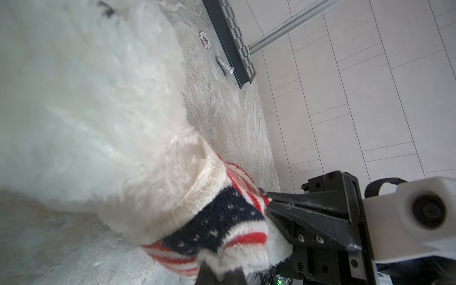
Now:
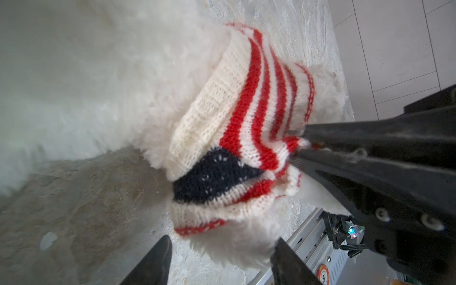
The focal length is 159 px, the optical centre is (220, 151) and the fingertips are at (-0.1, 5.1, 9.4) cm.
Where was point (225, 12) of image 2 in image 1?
[195, 112]
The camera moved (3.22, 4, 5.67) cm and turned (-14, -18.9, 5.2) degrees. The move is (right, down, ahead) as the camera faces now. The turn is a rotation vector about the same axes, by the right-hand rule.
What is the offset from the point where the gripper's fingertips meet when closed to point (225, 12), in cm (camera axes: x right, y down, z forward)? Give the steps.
Match in image 1: (195, 112)
Lens distortion: small, but non-square pixels can throw off triangulation
Estimated depth: about 21.6 cm
Right of the camera: about 0.8 cm
Down from the camera: about -17.7 cm
Offset = (right, down, depth) - fingertips = (0.8, -17.7, 21.6) - (-0.1, 5.1, 9.4) = (0.9, -22.8, 12.2) cm
Between the fingers? no
